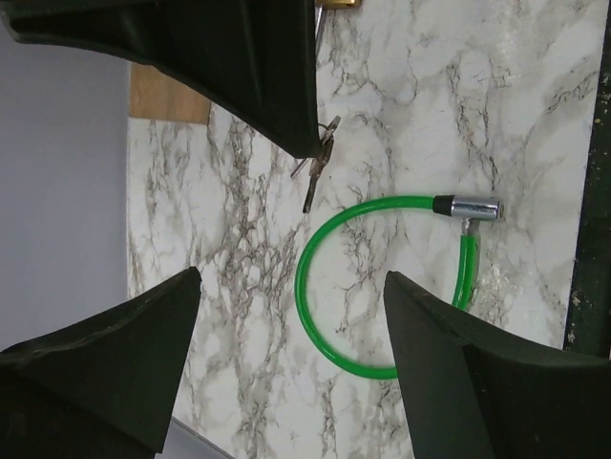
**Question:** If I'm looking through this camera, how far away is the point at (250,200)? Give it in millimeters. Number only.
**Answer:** 517

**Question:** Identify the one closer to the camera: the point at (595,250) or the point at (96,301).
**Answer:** point at (595,250)

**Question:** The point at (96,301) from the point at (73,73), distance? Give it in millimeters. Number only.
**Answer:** 412

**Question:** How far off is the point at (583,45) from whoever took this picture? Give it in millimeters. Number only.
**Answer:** 290

